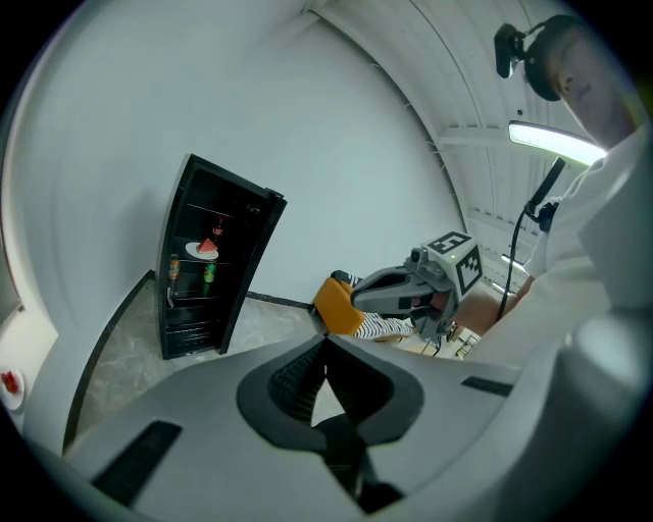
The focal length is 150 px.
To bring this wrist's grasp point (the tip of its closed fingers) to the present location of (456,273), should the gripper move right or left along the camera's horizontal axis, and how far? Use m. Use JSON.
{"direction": "right", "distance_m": 0.177}

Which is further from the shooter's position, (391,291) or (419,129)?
(419,129)

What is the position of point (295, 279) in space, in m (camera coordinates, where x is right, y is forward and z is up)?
(-0.321, 1.561, -0.199)

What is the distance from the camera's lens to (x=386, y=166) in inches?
52.89

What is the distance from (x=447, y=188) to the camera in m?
1.857

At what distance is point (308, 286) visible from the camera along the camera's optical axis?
5.505 feet

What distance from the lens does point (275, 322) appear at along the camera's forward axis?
4.509 ft

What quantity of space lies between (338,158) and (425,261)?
1.255 metres

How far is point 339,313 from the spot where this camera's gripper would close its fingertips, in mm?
1546

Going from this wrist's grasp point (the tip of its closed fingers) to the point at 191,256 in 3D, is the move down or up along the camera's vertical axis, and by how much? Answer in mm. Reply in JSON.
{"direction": "up", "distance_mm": 71}

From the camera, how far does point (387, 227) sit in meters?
1.733

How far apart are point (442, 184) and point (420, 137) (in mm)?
810

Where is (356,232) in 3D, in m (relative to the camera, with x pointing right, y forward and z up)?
(0.317, 1.585, 0.292)

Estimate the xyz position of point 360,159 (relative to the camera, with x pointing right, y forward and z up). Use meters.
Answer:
(0.306, 1.215, 0.907)

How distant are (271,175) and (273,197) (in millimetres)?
577

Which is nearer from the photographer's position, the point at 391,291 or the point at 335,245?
the point at 391,291

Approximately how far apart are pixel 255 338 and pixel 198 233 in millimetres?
882

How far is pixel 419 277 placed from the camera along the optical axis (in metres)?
0.215

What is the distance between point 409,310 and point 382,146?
1598 mm

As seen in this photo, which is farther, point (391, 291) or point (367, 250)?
point (367, 250)

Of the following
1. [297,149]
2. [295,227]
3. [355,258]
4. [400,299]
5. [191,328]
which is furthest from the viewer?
[355,258]

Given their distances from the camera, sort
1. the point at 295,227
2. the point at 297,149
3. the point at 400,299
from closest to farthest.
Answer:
the point at 400,299 < the point at 297,149 < the point at 295,227

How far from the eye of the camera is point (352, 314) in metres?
1.466

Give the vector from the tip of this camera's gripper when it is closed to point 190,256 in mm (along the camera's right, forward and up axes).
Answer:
(-575, 409, 71)

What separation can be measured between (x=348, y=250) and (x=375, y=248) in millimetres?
399

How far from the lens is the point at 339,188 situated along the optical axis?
4.186 feet

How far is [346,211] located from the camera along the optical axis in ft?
4.653
